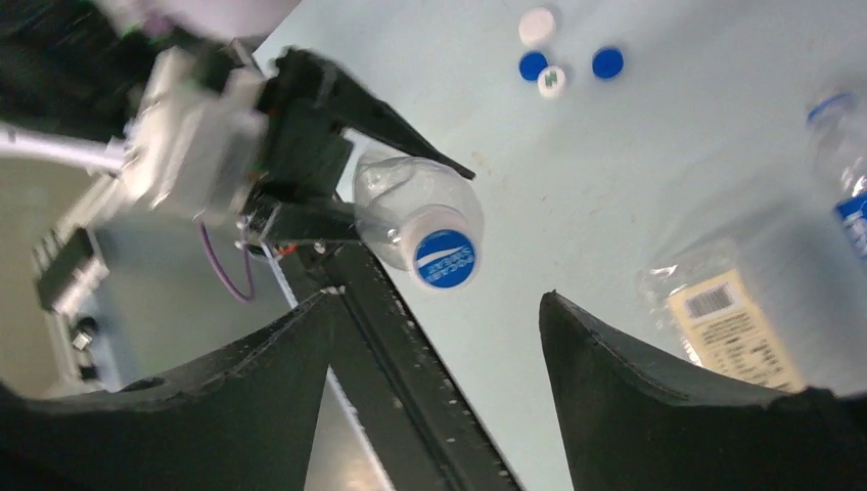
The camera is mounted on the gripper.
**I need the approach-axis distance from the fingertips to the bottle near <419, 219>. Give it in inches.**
Something like 1.7 in.

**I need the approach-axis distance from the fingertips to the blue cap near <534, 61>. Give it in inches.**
Something like 15.0 in.

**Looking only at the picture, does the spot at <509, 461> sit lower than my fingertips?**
Yes.

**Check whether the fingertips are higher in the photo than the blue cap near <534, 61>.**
No.

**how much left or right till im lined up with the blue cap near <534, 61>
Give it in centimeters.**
Probably 10.7 cm right.

